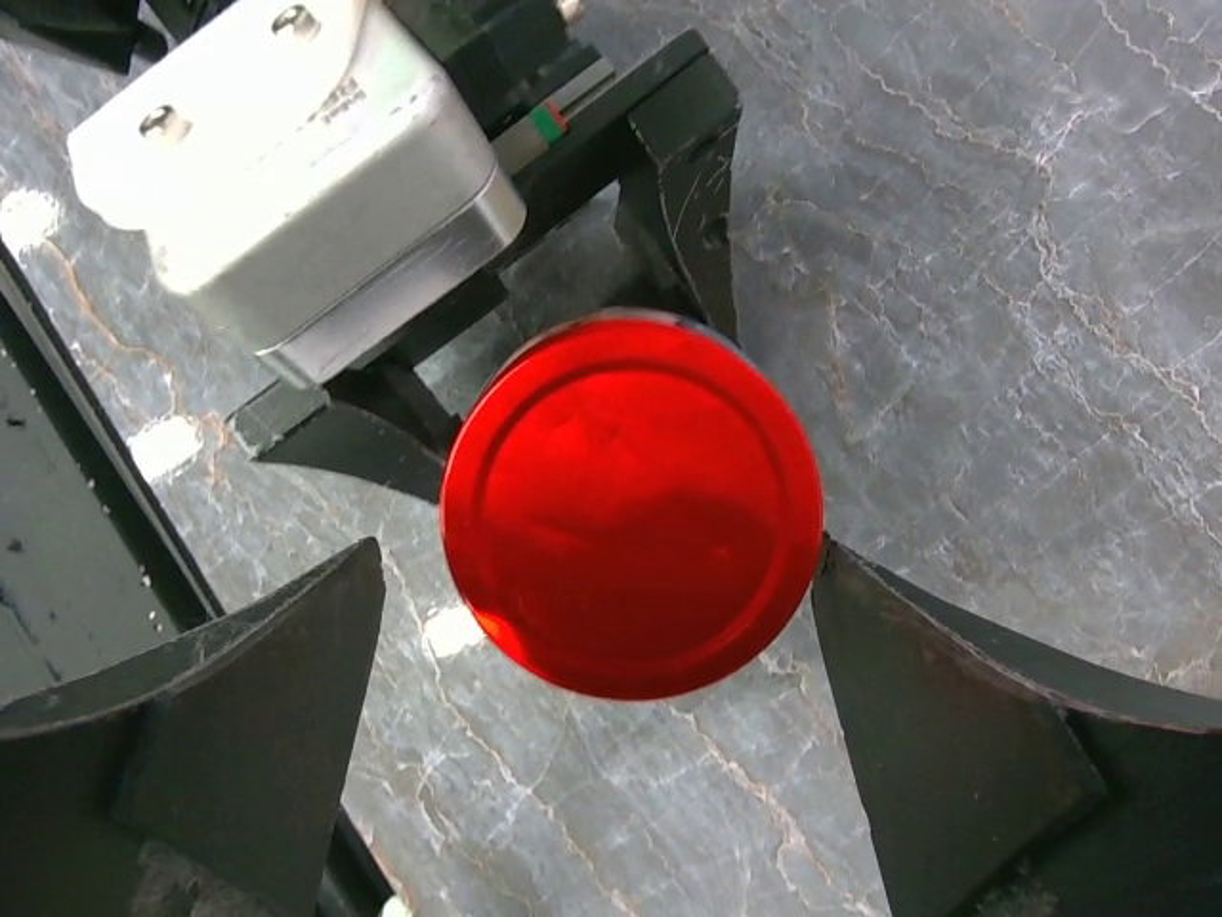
camera-to-red lid distance:
4.7 inches
the red lid width (real):
2.4 inches
